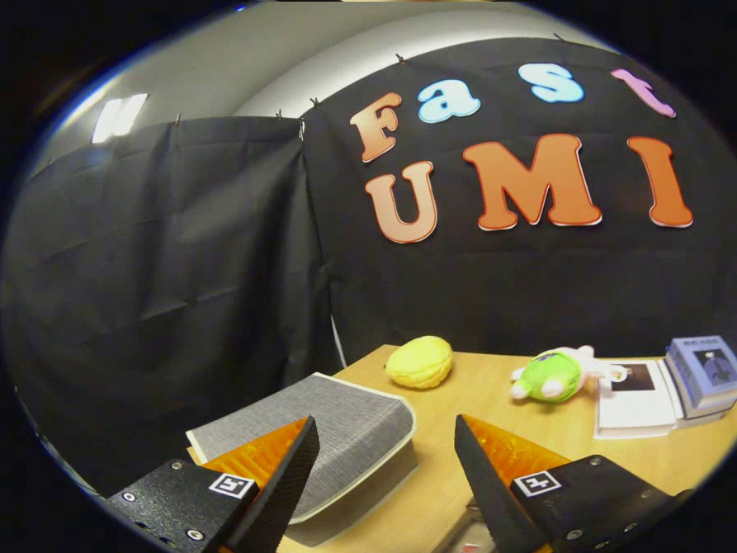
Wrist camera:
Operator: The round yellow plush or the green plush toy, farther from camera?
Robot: the round yellow plush
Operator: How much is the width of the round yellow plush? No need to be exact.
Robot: approximately 6 inches
